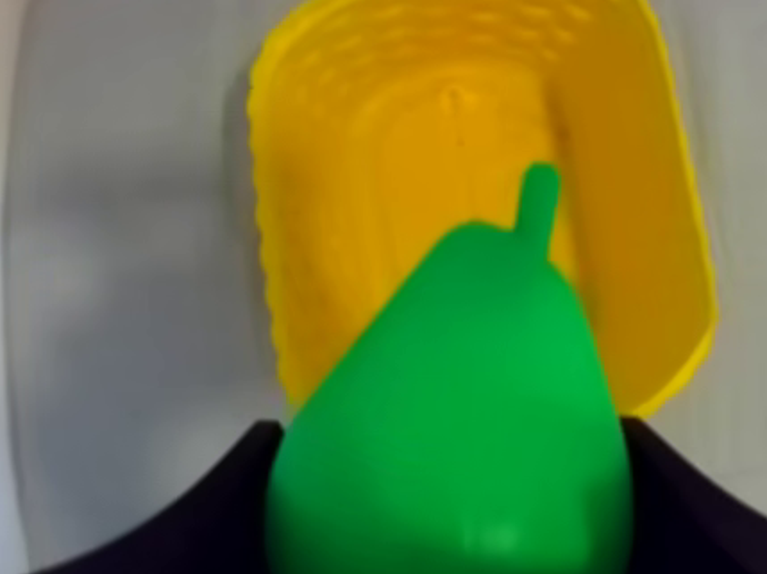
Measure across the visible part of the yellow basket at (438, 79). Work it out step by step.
Real size ≈ 19.2 cm
Edge pixels: (258, 194), (694, 194)
Size in pixels = 694 − 258 = 436 px
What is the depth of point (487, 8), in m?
0.332
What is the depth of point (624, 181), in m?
0.342
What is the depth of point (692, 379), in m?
0.396
